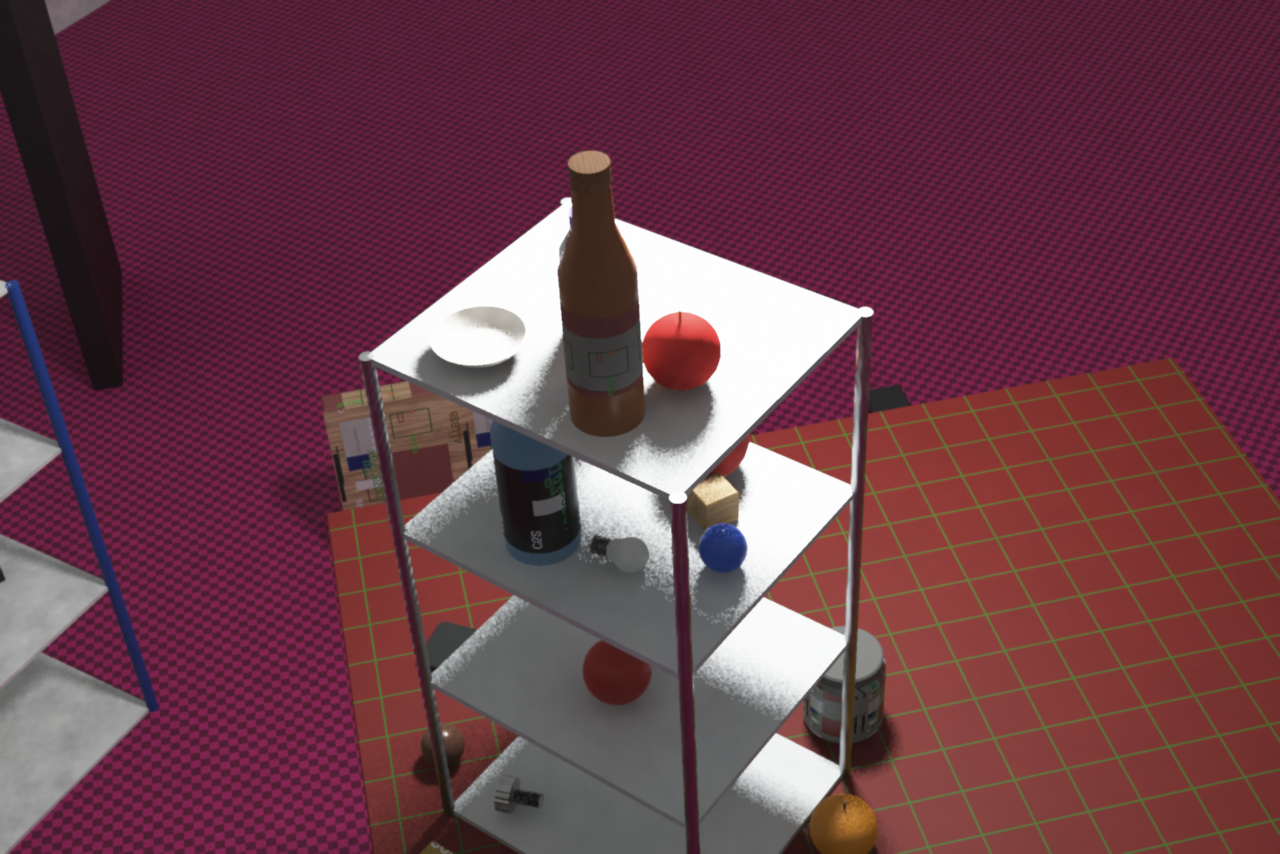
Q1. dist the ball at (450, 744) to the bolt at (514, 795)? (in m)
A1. 0.1

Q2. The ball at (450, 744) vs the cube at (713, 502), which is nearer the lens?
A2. cube

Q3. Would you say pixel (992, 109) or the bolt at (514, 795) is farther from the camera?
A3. pixel (992, 109)

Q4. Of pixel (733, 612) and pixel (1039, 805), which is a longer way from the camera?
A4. pixel (1039, 805)

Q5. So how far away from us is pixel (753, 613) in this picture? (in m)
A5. 1.8

